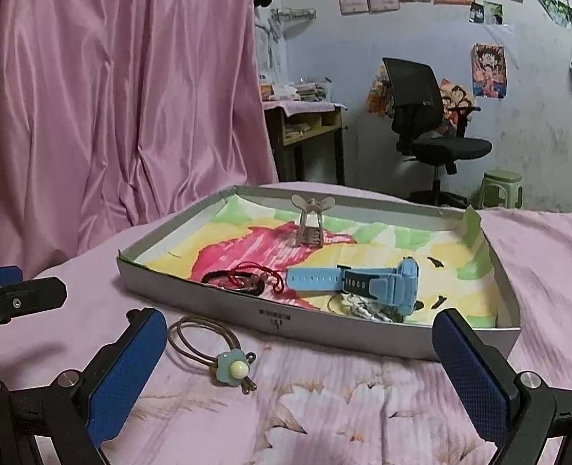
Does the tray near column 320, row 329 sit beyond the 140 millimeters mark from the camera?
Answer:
yes
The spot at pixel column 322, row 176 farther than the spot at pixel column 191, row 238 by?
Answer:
Along the viewing axis, the spot at pixel column 322, row 176 lies beyond the spot at pixel column 191, row 238 by 1858 millimeters.
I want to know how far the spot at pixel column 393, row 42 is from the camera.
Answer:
The spot at pixel column 393, row 42 has a depth from the camera of 1732 millimeters.
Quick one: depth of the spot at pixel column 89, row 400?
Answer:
The spot at pixel column 89, row 400 appears at a camera distance of 57 millimeters.
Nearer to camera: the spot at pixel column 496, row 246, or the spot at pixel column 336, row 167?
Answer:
Checking the spot at pixel column 496, row 246 against the spot at pixel column 336, row 167, the one with less depth is the spot at pixel column 496, row 246.
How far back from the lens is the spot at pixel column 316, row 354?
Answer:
The picture puts the spot at pixel column 316, row 354 at a depth of 214 millimeters.
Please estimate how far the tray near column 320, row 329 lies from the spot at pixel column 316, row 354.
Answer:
A straight line from the tray near column 320, row 329 to the spot at pixel column 316, row 354 would be 20 millimeters long.
